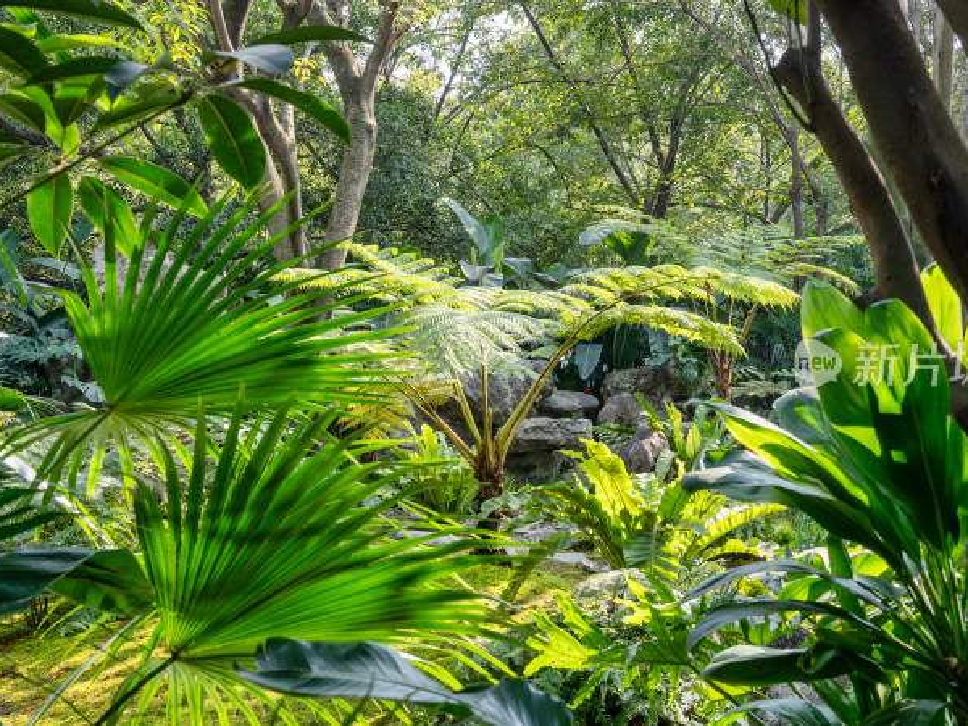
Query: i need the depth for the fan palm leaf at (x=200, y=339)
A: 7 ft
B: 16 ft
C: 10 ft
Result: A: 7 ft
